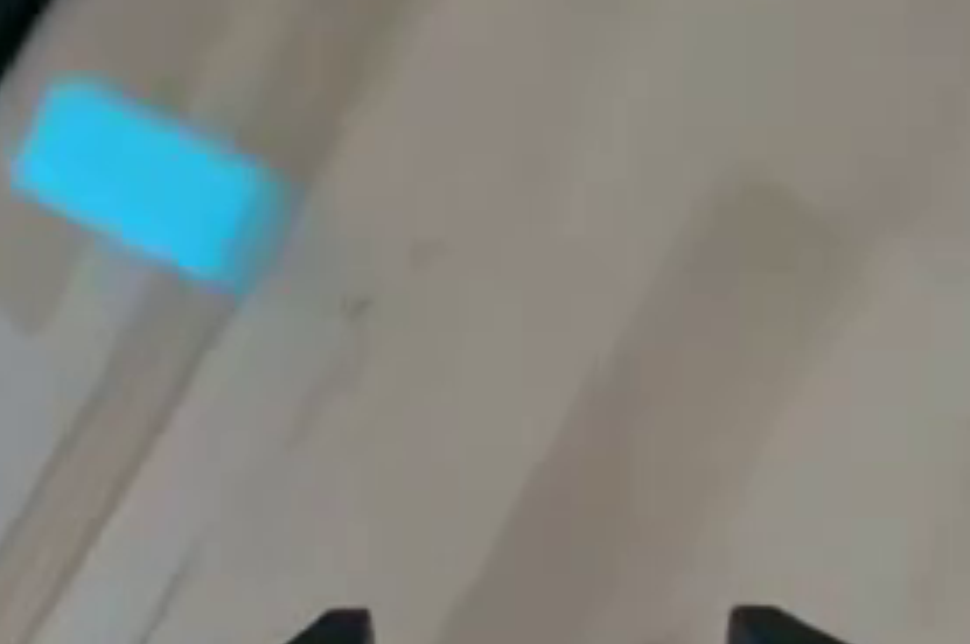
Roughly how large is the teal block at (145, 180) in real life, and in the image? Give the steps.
Real size: about 6.7 cm
Endpoints: (36, 126), (270, 243)
Size in the image = sqrt((270 - 36)^2 + (243 - 126)^2) = 262 px
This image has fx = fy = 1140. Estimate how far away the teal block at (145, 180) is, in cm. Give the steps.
Depth = focal length * real size / size in the image = 1140 * 6.7 / 262 = 29.2 cm
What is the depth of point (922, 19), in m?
0.30
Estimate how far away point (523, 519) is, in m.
0.30
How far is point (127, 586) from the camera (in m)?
0.31
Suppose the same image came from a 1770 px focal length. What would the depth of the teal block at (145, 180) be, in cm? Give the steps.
Depth = focal length * real size / size in the image = 1770 * 6.7 / 262 = 45.3 cm
